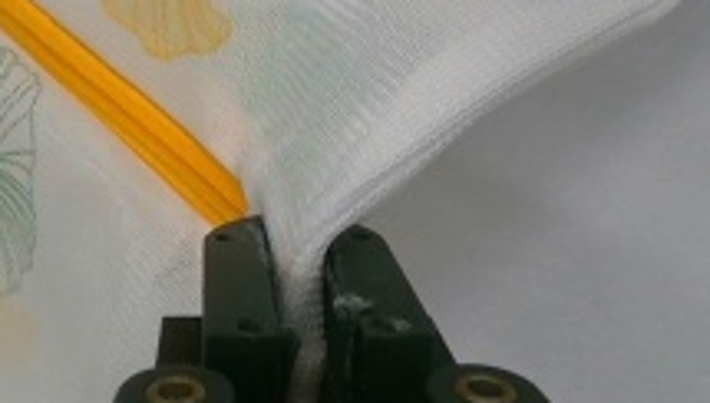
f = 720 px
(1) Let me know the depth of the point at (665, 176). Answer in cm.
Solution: 15.7
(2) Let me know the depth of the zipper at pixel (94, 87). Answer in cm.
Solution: 15.1
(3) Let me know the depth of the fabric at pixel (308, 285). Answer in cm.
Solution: 9.8
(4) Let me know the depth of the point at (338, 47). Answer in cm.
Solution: 11.5
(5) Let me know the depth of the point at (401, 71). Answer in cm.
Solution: 11.0
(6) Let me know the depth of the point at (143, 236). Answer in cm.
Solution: 13.8
